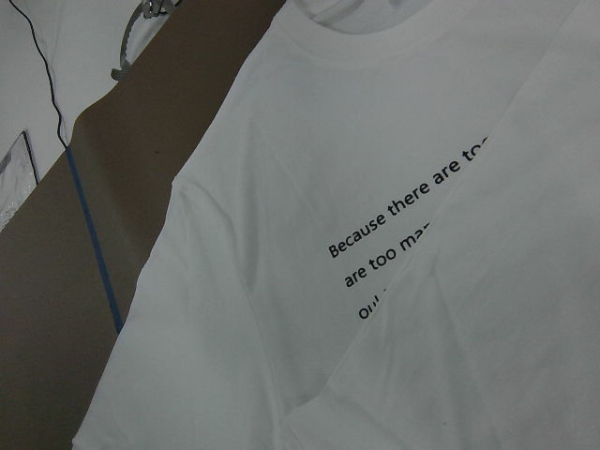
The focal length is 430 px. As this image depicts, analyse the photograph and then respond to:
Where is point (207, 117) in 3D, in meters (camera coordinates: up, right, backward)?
(0.095, -0.084, -0.388)

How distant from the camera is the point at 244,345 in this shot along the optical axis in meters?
0.33

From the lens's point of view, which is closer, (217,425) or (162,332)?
(217,425)

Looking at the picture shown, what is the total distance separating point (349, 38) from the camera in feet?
1.04

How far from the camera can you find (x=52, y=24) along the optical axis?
31.84 inches

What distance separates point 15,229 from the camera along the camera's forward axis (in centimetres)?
55.5

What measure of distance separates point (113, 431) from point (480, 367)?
332 mm

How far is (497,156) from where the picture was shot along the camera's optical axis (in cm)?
24.8

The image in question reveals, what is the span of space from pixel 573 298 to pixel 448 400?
8.6 centimetres

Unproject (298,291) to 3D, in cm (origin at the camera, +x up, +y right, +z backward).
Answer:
(-4.8, -0.2, -31.0)

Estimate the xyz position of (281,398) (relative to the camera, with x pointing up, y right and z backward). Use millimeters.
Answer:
(-123, -14, -304)

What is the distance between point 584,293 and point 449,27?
0.581ft

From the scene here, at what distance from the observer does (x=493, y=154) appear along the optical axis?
0.819 feet

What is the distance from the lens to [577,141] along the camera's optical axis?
0.748 feet

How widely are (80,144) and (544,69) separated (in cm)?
46.6

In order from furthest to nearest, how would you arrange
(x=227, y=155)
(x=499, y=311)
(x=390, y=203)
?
1. (x=227, y=155)
2. (x=390, y=203)
3. (x=499, y=311)

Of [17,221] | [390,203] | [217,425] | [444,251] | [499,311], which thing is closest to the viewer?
[499,311]

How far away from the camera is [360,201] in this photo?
0.29 meters

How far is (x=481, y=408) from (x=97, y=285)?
0.37 m

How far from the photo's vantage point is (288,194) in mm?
326

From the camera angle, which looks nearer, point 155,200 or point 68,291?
point 155,200

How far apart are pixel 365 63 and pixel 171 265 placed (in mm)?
233

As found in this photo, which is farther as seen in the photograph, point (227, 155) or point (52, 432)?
point (52, 432)
